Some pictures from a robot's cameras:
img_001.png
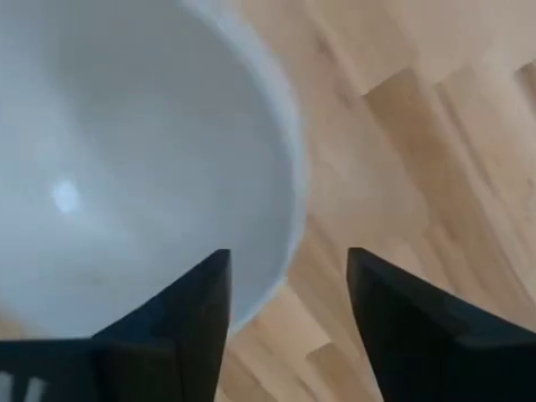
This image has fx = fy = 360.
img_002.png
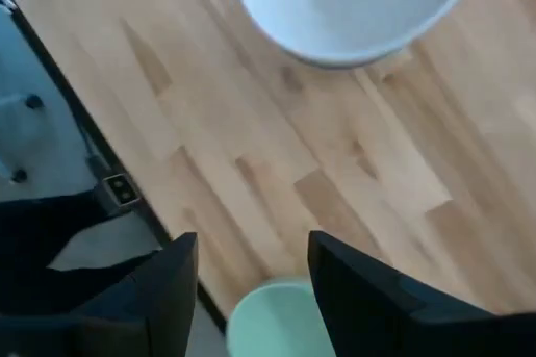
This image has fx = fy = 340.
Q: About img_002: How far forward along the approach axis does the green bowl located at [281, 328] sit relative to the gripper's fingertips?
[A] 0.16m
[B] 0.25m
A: B
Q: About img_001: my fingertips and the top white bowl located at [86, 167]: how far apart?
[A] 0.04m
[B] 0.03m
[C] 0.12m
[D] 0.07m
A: C
